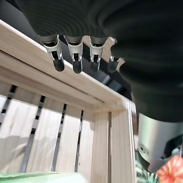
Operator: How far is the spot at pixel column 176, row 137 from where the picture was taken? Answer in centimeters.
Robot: Roughly 11.0 cm from the viewpoint.
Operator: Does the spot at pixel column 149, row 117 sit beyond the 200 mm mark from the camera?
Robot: No.
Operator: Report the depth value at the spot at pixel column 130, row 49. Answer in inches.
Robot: Around 2.5 in.
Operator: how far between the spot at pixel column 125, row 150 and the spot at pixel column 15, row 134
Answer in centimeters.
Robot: 29.8 cm
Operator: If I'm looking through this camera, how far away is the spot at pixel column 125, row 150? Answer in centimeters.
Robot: It's roughly 34.6 cm from the lens.
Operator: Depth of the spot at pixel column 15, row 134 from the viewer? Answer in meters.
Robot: Maybe 0.274 m.
